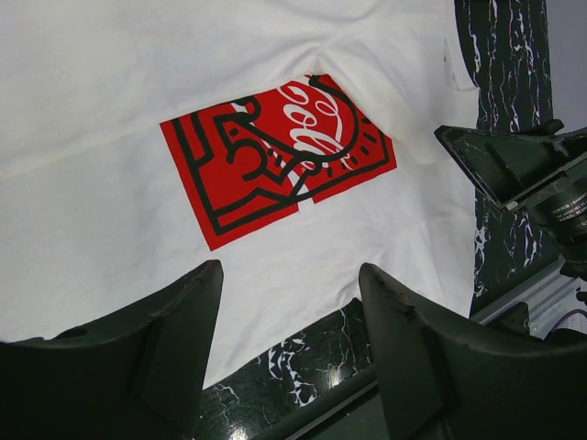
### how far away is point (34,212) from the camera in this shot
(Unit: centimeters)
Point (34,212) sits about 26.2 cm away.

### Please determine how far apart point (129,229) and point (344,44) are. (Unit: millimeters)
Looks like 288 mm.

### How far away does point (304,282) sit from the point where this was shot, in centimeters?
About 38.9 cm.

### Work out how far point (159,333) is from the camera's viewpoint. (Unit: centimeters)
The depth is 8.2 cm.

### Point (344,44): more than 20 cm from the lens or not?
yes

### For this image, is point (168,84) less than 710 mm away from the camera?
yes

